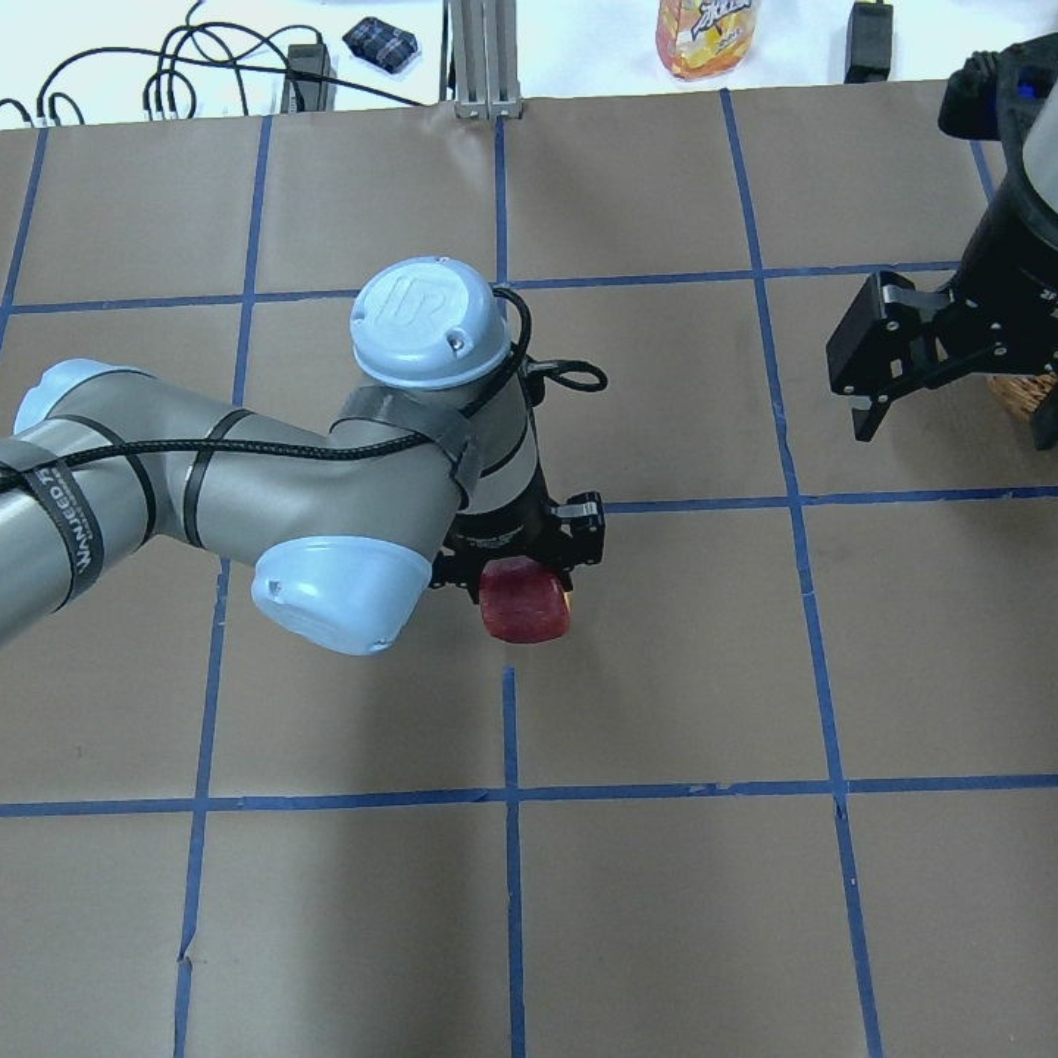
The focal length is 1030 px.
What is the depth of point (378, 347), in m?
0.495
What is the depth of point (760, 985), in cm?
71.9
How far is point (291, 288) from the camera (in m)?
0.993
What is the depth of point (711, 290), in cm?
96.3
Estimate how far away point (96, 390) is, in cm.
51.1
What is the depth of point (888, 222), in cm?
98.8
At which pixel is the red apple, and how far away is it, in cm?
(522, 600), 75.3 cm
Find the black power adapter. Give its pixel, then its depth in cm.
(869, 27), 117.8 cm
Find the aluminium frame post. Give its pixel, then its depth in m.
(482, 34), 0.972 m
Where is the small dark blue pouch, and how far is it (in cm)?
(390, 47), 120.2 cm
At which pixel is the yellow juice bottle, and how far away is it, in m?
(695, 38), 1.147 m
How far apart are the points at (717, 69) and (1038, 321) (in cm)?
87.6
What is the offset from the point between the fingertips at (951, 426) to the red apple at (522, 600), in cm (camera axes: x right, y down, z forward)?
-21.7, 10.6, 21.4
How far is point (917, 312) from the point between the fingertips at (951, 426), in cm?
10.7
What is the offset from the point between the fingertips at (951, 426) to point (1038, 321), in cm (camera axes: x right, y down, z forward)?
-2.4, -3.0, -12.8
